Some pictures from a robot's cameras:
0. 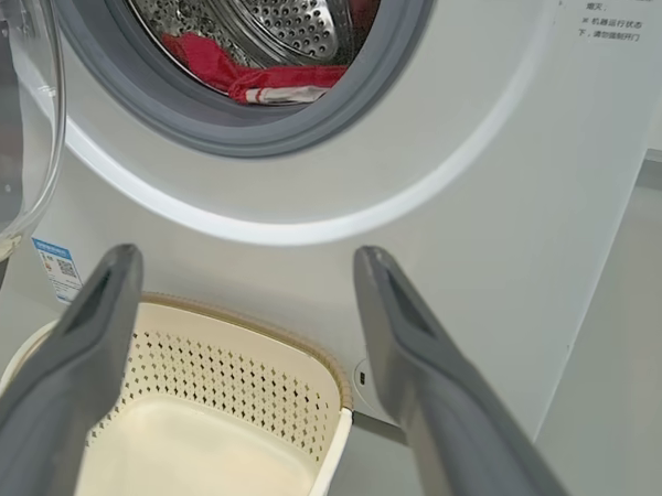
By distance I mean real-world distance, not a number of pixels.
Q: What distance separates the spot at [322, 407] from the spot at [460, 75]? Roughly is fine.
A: 30 cm
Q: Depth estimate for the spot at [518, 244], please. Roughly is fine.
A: 38 cm
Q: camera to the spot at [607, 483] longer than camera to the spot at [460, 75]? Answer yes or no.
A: yes
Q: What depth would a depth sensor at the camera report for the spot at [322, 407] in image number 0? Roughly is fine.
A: 49 cm
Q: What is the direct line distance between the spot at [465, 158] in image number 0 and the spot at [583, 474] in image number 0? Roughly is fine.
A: 36 cm
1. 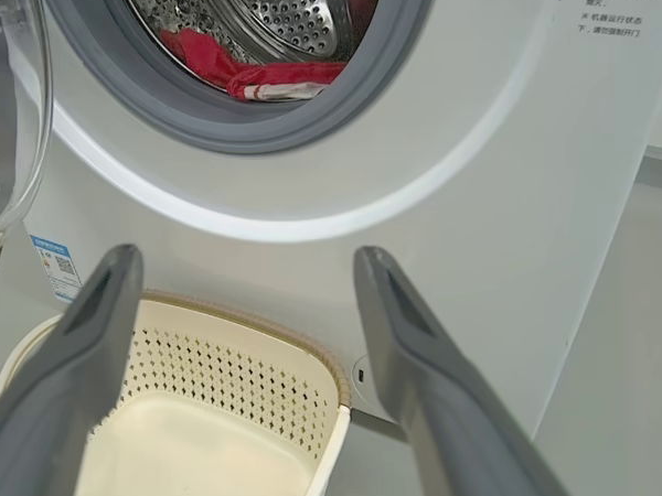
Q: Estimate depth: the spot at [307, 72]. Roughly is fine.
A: 47 cm
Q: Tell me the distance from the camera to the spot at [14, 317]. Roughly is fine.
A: 66 cm
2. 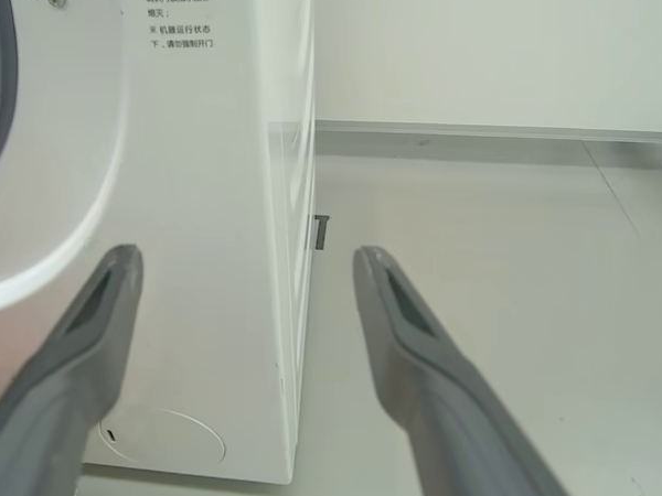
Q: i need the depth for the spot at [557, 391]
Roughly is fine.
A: 61 cm
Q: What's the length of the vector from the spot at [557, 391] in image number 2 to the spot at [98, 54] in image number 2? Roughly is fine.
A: 55 cm
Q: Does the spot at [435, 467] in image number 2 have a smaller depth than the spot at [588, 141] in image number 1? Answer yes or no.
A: yes
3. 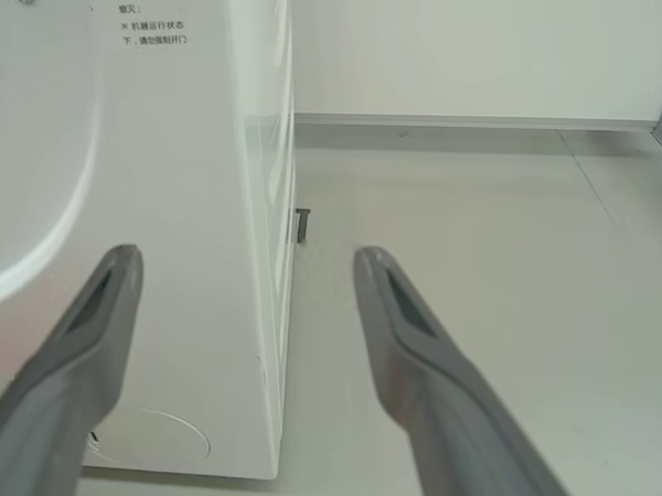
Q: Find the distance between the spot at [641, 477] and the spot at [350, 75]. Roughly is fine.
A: 59 cm
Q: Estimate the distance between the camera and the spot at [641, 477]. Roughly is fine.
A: 54 cm
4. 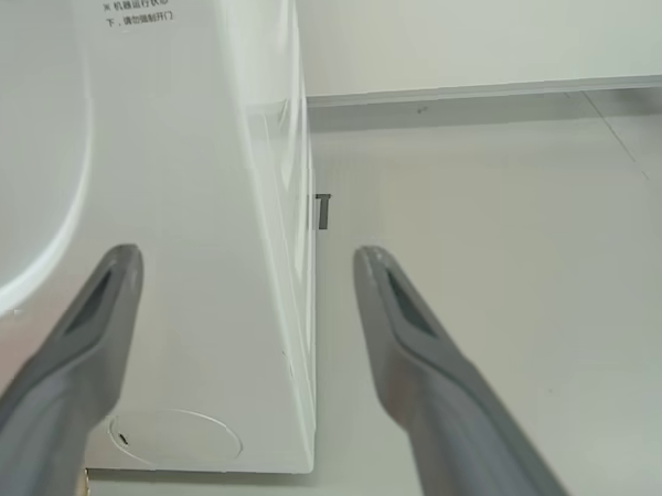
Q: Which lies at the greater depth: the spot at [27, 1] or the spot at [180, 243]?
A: the spot at [180, 243]
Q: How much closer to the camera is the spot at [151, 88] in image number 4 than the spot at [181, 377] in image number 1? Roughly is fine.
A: 35 cm
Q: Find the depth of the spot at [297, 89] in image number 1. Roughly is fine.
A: 46 cm
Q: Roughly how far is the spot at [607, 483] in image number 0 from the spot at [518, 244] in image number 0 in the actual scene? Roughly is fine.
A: 31 cm
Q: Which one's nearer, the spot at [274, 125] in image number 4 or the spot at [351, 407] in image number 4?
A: the spot at [274, 125] in image number 4
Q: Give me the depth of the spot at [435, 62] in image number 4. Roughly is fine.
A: 81 cm
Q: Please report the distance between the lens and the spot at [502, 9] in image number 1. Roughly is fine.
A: 31 cm
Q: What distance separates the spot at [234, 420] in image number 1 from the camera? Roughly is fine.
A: 56 cm
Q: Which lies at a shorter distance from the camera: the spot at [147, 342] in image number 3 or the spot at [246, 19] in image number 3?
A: the spot at [246, 19] in image number 3
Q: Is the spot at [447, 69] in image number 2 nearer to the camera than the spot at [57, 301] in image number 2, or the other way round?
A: the spot at [57, 301] in image number 2
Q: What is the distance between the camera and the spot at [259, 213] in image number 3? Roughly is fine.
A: 30 cm
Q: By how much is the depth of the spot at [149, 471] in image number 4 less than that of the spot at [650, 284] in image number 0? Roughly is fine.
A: 28 cm
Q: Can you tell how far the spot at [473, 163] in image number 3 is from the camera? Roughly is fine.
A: 91 cm
